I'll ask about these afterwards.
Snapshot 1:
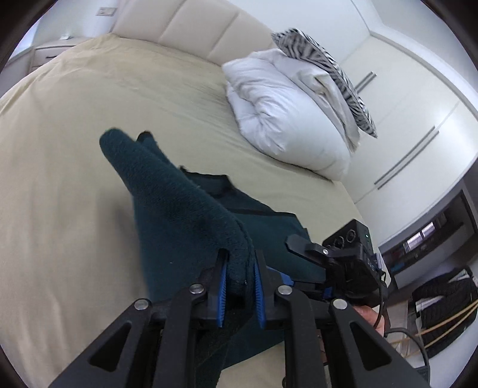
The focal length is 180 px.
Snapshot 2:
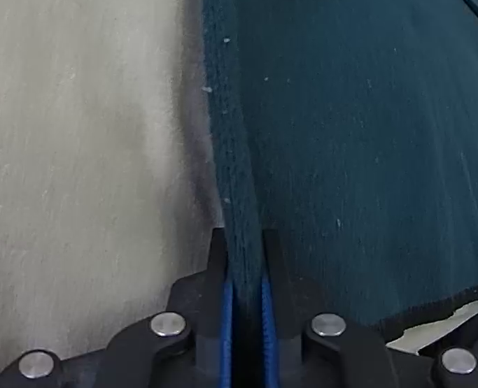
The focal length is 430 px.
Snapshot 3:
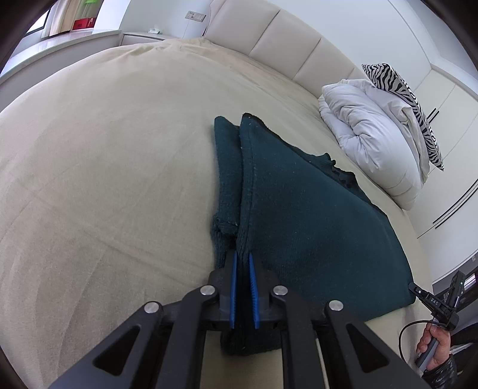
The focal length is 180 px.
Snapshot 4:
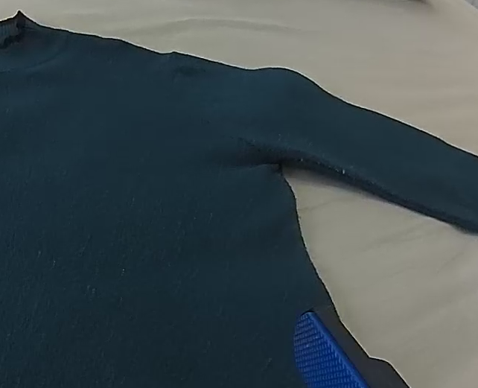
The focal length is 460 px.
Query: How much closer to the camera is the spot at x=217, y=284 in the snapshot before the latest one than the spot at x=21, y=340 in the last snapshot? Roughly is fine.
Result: 14 cm
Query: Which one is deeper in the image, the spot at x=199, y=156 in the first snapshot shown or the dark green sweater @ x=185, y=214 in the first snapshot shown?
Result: the spot at x=199, y=156 in the first snapshot shown
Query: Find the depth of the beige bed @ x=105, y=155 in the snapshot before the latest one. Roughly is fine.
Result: 10 cm
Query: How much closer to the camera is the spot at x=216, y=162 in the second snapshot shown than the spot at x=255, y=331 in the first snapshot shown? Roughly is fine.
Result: 7 cm
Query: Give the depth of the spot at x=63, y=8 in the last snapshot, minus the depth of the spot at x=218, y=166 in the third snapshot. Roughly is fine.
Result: 35 cm
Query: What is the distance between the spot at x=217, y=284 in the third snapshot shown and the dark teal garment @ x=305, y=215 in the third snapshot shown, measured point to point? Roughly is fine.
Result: 11 cm
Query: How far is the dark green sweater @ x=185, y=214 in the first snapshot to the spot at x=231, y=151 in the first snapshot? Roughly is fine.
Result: 32 cm
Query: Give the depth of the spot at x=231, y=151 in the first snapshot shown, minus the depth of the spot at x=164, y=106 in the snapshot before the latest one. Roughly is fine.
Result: 25 cm
